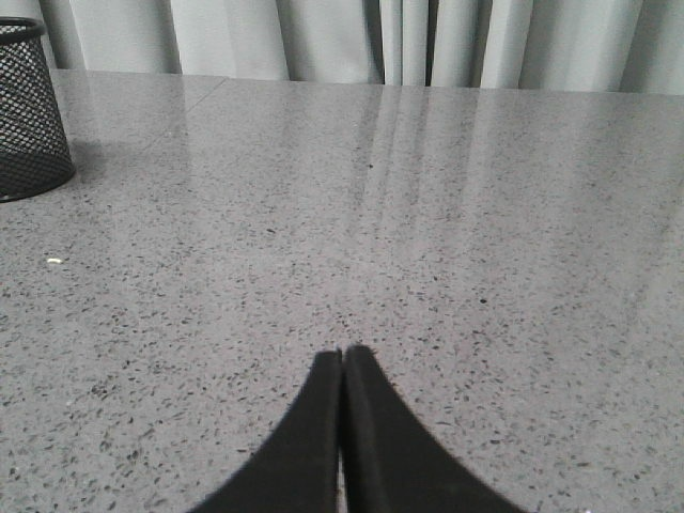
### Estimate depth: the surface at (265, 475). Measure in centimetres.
6.8 centimetres.

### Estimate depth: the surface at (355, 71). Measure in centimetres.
66.0 centimetres.

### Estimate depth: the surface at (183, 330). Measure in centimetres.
22.9 centimetres.

